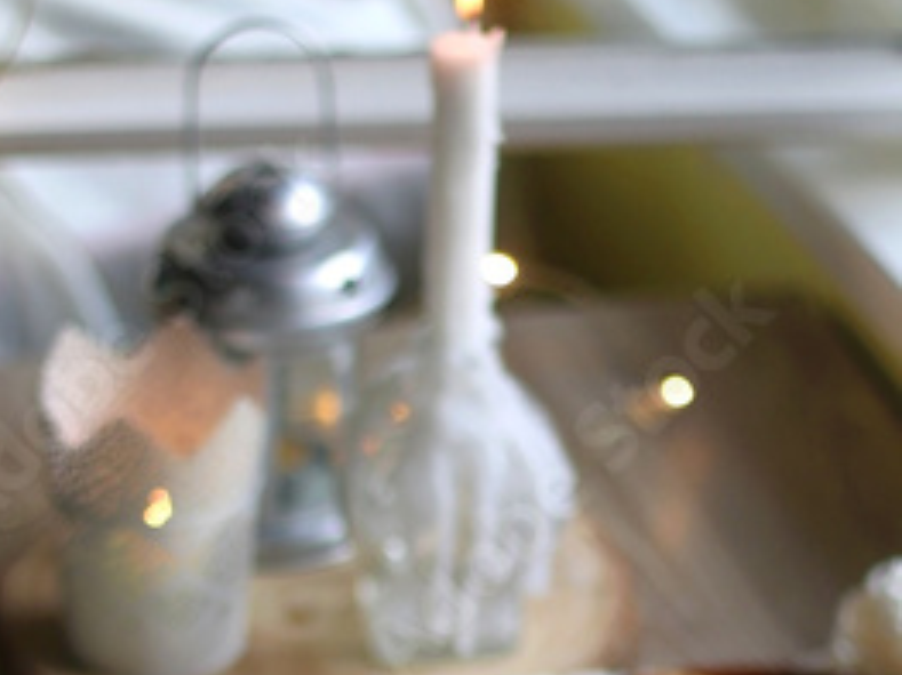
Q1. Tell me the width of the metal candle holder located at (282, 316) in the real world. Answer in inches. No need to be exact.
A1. The width across the metal candle holder located at (282, 316) works out to 4 inches.

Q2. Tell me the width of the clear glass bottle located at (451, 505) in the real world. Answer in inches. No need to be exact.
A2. The width across the clear glass bottle located at (451, 505) works out to 4 inches.

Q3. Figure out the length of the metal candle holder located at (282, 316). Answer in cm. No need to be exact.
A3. The overall length of the metal candle holder located at (282, 316) works out to 24 centimeters.

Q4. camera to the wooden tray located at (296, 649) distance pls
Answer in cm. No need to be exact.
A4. Along the camera's viewing axis, the wooden tray located at (296, 649) is 143 centimeters out.

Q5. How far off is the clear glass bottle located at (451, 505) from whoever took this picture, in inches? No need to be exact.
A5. The z-distance from the camera to the clear glass bottle located at (451, 505) is 54 inches.

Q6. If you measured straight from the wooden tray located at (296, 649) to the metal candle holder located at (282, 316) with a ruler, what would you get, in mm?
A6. distance from the wooden tray located at (296, 649) to the metal candle holder located at (282, 316) is roughly 143 millimeters

